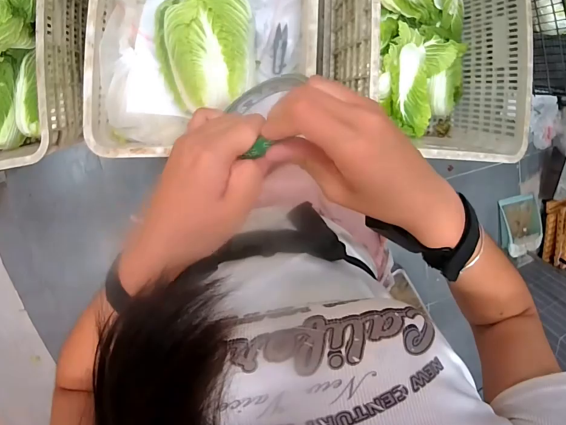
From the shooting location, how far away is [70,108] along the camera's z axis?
73.8 centimetres

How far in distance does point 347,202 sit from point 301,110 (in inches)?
2.96

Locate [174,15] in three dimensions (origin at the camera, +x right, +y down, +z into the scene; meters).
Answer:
(-0.179, -0.326, 0.539)

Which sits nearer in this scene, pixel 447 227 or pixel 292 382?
pixel 292 382

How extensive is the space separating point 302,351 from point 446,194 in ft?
0.488

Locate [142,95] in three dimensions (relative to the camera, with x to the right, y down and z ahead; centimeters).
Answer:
(-26.4, -22.0, 64.1)

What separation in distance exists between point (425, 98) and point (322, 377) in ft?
3.216

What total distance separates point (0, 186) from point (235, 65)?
129.9 centimetres

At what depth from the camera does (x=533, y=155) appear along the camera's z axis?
160.8 cm

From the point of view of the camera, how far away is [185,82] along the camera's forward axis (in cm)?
57.0

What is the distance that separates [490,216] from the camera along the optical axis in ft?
5.556

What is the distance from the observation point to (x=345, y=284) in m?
0.334

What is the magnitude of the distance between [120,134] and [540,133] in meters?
1.853

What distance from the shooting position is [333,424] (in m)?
0.170

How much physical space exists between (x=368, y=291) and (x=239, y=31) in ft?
1.506

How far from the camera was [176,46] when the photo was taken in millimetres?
544

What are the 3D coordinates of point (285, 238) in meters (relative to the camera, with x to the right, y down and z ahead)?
(0.002, 0.027, 0.382)

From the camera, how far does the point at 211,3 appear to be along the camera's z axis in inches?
21.35

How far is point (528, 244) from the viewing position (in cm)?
163.0
